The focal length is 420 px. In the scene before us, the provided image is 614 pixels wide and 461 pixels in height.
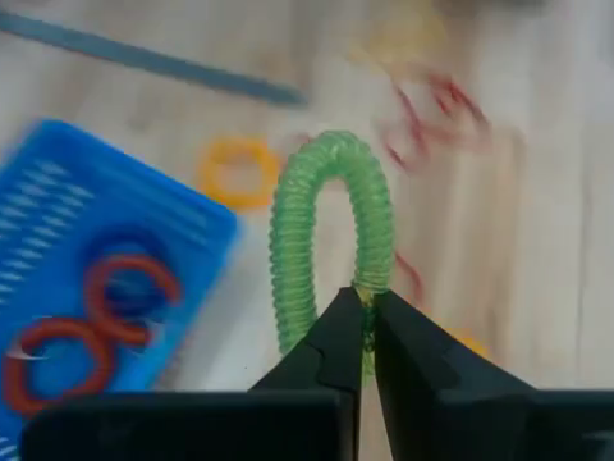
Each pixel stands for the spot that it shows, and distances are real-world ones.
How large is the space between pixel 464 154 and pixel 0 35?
32.6 centimetres

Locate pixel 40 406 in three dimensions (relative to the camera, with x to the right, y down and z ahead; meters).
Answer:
(-0.132, 0.087, 0.210)

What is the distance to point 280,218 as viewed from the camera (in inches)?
4.15

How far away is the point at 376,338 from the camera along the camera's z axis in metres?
0.089

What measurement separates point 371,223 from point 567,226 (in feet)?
0.720

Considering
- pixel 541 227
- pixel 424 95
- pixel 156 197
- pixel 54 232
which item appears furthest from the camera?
pixel 424 95

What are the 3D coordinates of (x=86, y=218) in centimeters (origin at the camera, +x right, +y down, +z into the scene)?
(-12.9, -0.7, 24.9)

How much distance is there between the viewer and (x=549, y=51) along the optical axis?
307mm

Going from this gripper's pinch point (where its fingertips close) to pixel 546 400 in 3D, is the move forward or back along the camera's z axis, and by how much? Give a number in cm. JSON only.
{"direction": "back", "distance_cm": 7.5}

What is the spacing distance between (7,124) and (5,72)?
41mm

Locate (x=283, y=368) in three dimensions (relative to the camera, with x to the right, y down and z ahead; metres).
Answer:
(-0.004, 0.021, 0.065)

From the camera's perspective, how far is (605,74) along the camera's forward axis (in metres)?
0.302

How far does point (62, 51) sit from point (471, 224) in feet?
0.976

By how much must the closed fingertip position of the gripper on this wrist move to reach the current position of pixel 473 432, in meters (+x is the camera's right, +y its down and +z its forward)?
(0.002, 0.003, -0.063)

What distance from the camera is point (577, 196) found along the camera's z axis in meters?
0.267

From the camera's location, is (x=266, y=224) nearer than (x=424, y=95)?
Yes

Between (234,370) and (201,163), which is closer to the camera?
(234,370)

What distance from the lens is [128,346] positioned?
0.722 feet

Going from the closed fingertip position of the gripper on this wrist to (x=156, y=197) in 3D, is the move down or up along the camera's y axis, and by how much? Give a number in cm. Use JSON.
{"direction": "up", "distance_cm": 3.7}

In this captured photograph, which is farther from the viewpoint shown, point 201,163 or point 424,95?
point 424,95

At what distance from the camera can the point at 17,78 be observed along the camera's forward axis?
0.926ft

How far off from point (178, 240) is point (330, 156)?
16.5cm

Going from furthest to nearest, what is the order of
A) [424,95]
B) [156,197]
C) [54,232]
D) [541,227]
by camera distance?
1. [424,95]
2. [541,227]
3. [54,232]
4. [156,197]

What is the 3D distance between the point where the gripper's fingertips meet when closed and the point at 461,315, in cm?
15.3

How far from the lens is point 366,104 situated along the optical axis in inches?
11.23

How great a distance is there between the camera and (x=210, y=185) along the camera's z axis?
261 millimetres

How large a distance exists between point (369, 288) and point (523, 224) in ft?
0.662
